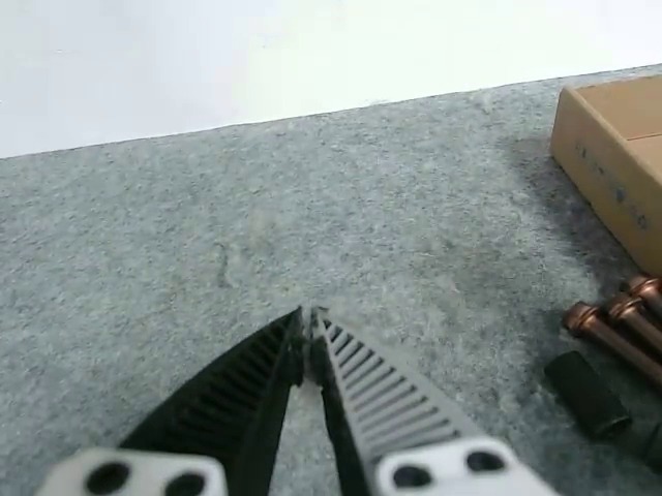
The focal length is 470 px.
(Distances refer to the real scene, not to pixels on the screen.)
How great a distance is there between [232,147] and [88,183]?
134 millimetres

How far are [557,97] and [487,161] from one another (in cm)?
12.0

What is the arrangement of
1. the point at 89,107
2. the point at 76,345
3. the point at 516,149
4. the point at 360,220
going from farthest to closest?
the point at 89,107, the point at 516,149, the point at 360,220, the point at 76,345

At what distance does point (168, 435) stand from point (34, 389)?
22.7 cm

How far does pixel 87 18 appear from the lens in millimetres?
400

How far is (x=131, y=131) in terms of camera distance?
472 mm

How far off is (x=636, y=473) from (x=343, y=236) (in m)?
0.20

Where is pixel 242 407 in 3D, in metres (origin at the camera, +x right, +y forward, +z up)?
(-0.017, 0.092, -0.031)

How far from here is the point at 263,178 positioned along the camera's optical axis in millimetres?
388

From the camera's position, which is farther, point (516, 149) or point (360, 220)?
point (516, 149)

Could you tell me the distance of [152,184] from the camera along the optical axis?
0.41 meters

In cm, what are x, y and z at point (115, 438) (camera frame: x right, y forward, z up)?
(-10.5, 22.9, -9.3)

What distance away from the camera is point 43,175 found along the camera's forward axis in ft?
1.48

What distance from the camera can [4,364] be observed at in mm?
277

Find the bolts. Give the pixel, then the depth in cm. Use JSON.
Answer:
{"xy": [620, 346], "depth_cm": 21.6}

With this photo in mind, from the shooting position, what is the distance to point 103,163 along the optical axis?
448 mm

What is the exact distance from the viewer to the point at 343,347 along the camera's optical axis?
0.373 feet

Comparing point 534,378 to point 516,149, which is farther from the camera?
point 516,149
